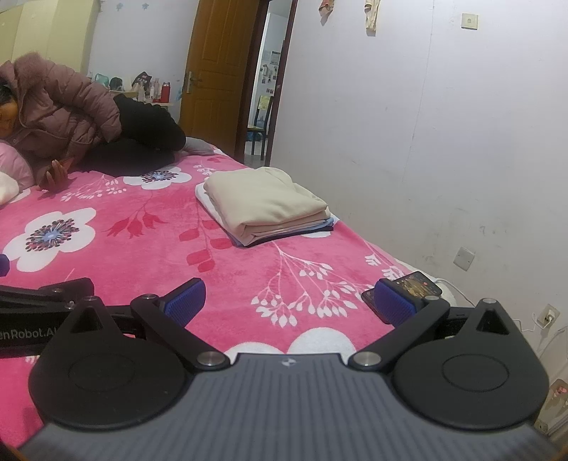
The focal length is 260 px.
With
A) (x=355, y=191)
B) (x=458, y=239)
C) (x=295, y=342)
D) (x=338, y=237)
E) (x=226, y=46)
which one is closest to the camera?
(x=295, y=342)

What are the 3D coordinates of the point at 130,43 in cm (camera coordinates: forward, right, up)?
(174.8, -150.3, 166.8)

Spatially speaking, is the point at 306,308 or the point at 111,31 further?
the point at 111,31

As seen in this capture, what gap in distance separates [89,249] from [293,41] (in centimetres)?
207.8

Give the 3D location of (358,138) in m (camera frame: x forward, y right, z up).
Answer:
(1.434, 0.398, 0.464)

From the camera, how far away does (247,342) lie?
300mm

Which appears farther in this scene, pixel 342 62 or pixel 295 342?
pixel 342 62

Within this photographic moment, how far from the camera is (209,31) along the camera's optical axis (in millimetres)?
1880

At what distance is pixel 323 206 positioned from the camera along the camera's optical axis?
60.4 cm

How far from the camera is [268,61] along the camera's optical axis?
401.3 centimetres

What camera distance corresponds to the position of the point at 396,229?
4.287ft

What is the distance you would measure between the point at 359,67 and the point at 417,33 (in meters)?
0.433

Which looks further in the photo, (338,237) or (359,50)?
(359,50)

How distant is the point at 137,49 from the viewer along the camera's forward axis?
5.969ft

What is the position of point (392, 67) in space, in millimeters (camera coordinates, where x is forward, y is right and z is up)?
(1145, 542, 796)

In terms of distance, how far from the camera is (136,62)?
187.6 cm

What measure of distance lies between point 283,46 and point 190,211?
1.927m

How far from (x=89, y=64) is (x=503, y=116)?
3044 mm

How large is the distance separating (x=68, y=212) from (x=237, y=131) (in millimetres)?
2499

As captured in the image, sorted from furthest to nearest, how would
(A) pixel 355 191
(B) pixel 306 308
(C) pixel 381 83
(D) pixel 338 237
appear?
1. (A) pixel 355 191
2. (C) pixel 381 83
3. (D) pixel 338 237
4. (B) pixel 306 308

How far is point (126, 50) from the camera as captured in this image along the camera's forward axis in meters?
1.762

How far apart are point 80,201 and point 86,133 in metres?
0.359

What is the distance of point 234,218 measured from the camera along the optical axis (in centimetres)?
50.8
